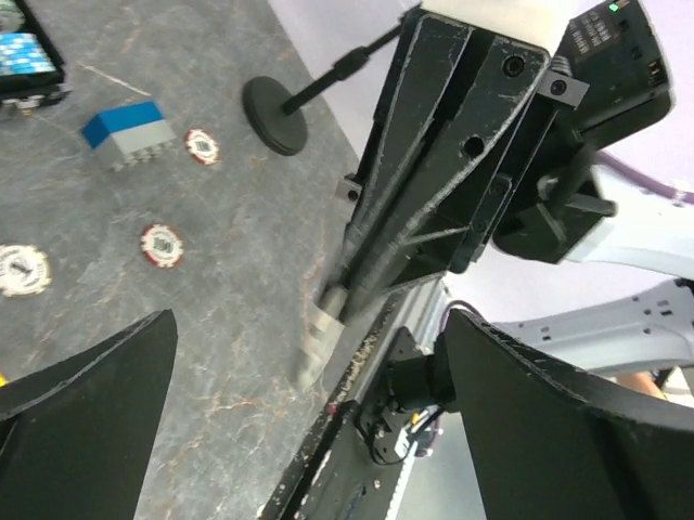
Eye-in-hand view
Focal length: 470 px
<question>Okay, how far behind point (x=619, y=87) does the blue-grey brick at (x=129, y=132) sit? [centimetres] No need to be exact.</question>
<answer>about 14 cm</answer>
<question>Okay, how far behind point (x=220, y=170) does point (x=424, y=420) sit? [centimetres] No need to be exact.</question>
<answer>about 14 cm</answer>
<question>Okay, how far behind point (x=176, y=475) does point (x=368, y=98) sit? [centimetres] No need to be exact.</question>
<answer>about 41 cm</answer>
